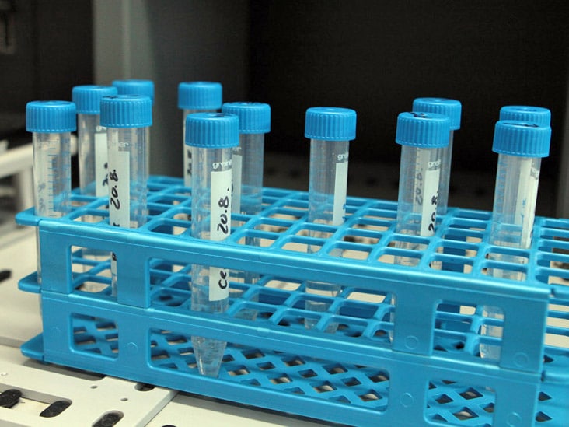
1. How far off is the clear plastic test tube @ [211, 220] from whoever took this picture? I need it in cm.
43.9 centimeters
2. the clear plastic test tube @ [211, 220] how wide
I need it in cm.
1.6 centimeters
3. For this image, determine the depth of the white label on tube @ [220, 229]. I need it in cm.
44.1 centimeters
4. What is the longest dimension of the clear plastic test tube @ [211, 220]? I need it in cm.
11.1 centimeters
